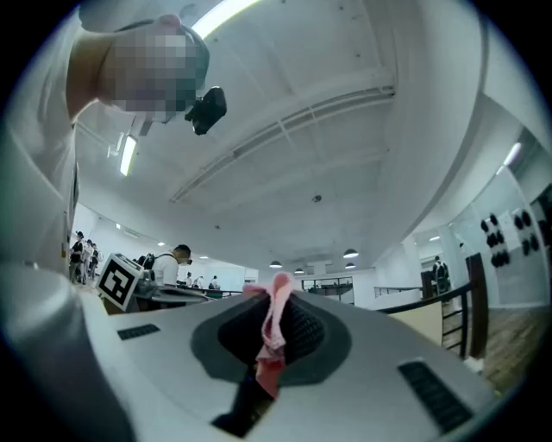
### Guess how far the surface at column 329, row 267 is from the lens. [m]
6.55m.

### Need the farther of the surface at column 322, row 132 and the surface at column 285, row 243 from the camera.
The surface at column 285, row 243.

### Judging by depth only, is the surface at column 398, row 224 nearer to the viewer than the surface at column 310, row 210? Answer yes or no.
Yes.

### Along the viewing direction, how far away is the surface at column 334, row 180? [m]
3.00m.

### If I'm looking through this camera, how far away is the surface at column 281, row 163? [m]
2.66m.

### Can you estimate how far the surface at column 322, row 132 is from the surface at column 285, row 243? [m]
4.55m.

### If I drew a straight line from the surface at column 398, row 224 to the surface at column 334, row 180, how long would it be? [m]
1.90m.

